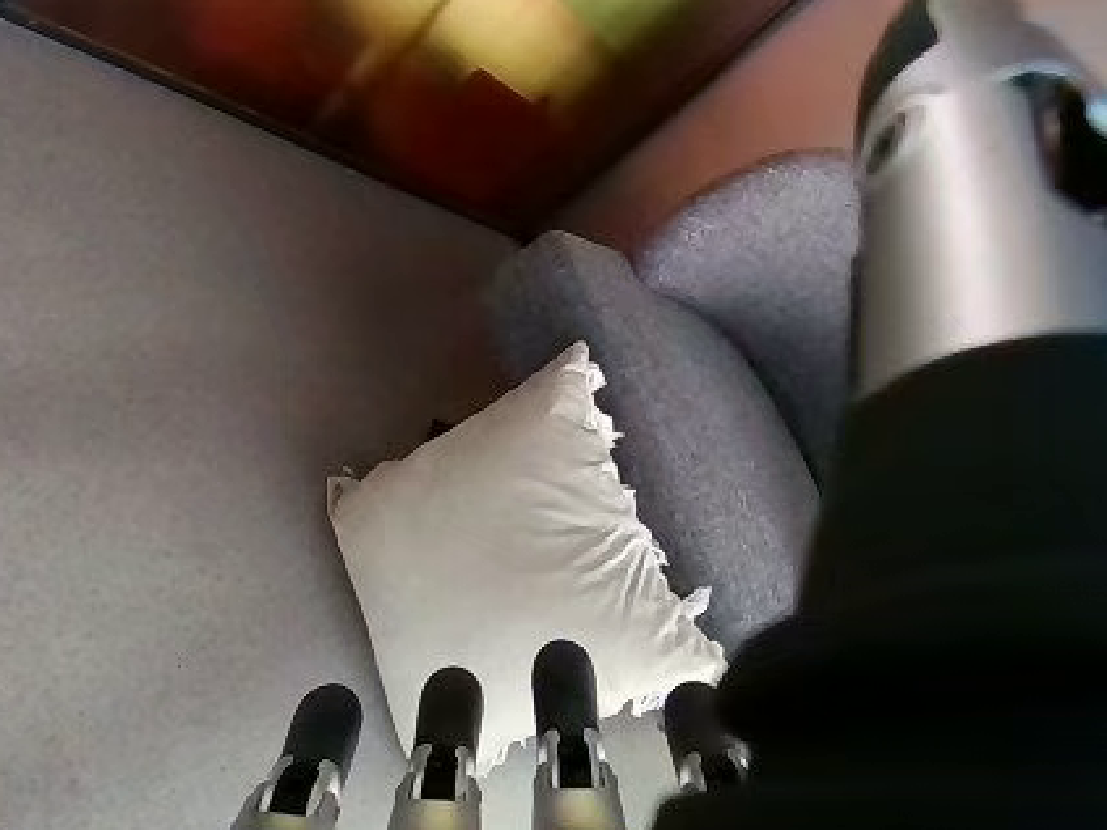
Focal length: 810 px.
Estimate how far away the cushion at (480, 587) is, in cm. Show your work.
Physical size ≈ 35.7 cm
Edges: (373, 637), (637, 515)
Size in the image = √((637 − 373)² + (637 − 515)²) = 291 px
Depth = focal length × physical size / size in the image = 810 × 35.7 / 291 = 99.4 cm
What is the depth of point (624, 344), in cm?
104.0
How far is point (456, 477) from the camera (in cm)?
95.7
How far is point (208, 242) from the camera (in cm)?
115.0
